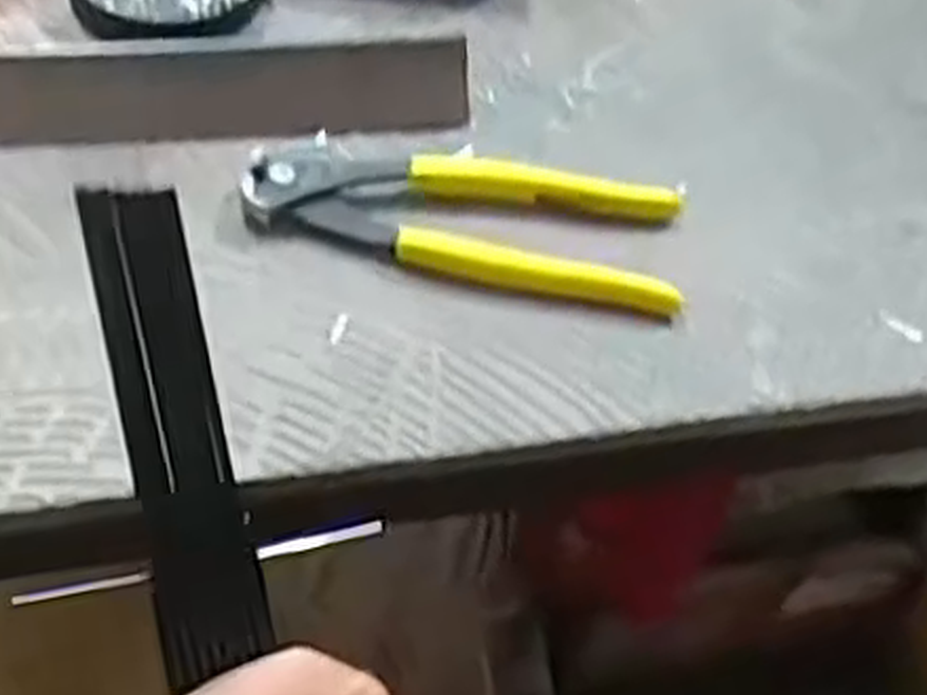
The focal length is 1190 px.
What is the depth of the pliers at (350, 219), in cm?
44.6
